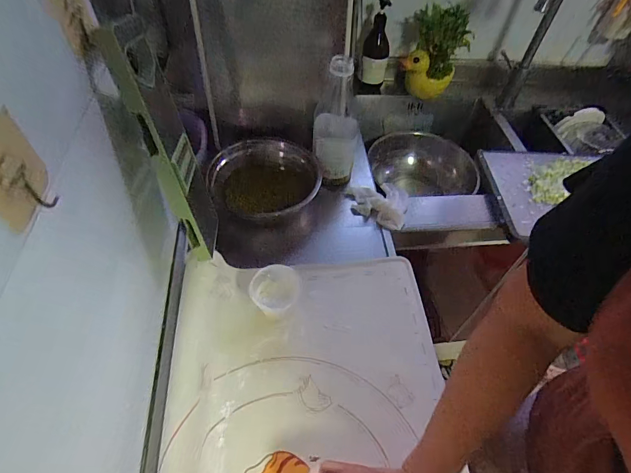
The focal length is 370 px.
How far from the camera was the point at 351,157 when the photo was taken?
0.730m

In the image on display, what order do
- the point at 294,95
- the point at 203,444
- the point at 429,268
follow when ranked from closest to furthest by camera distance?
1. the point at 203,444
2. the point at 294,95
3. the point at 429,268

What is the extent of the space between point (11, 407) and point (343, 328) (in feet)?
1.476

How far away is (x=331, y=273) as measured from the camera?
631 millimetres

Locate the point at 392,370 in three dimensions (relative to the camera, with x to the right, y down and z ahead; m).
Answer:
(0.115, 0.198, 0.535)

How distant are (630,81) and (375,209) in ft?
3.476

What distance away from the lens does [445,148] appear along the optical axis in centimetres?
108.7

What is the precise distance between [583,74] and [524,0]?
0.342 m

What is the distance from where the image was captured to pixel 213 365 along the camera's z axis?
0.529 meters

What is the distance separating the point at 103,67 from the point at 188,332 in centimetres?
34.8

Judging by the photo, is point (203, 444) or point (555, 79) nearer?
point (203, 444)

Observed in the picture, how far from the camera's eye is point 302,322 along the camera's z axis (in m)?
0.576

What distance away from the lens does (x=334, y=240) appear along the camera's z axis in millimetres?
707

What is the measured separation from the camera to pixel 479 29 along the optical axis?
990 millimetres

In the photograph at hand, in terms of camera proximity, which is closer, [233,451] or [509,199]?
[233,451]

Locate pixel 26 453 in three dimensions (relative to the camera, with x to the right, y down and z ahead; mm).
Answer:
(-371, 281, 498)

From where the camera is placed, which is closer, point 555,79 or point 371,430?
point 371,430

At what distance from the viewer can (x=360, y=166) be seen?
75.6 centimetres

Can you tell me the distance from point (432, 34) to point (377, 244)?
59.0 cm

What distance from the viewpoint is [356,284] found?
625 millimetres

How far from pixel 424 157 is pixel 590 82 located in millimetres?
603

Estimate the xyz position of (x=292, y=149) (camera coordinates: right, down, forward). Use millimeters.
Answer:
(-44, -174, 736)

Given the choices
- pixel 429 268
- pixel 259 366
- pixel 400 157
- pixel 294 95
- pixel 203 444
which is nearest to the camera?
pixel 203 444
